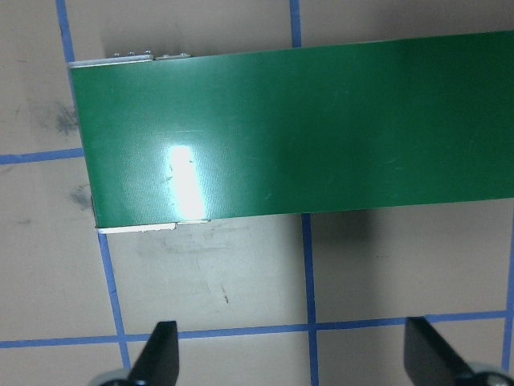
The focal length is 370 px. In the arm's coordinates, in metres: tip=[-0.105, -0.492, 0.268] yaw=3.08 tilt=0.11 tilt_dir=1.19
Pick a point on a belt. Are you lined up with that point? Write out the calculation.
Belt: at (321, 129)
Going straight down, the gripper lands at: (279, 209)
Offset right in the image: about 0.039 m
Offset up in the image: about 0.076 m
Image right, in the arm's axes = (cos(yaw), sin(yaw)) = (cos(3.08), sin(3.08)) = (-0.998, 0.062)
Image up, in the arm's axes = (-sin(yaw), cos(yaw)) = (-0.062, -0.998)
Move = offset right * image right + offset up * image up = 0.039 * (-0.998, 0.062) + 0.076 * (-0.062, -0.998) = (-0.044, -0.073) m
Goal = tip + move = (-0.105, -0.492) + (-0.044, -0.073) = (-0.149, -0.565) m
Distance to move = sqrt((-0.044)^2 + (-0.073)^2) = 0.085 m
Lined up (within 0.02 m)? 0.085 >= 0.02, so no
